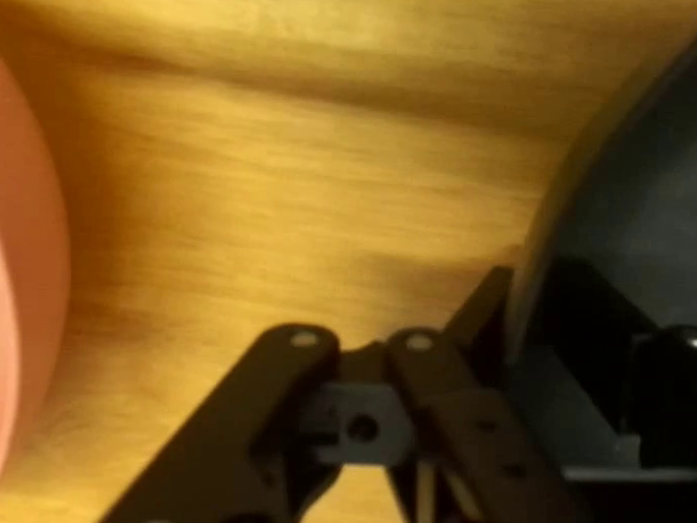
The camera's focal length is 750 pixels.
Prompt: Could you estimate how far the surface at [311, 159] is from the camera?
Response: About 7.3 inches

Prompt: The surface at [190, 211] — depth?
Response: About 7.7 inches

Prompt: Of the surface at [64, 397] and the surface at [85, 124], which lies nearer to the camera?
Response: The surface at [85, 124]

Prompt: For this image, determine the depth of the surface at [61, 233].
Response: About 6.9 inches

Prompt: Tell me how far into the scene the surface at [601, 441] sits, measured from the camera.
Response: About 6.6 inches

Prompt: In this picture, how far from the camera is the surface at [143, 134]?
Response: About 7.4 inches

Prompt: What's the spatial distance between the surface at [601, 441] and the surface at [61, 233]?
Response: About 5.2 inches

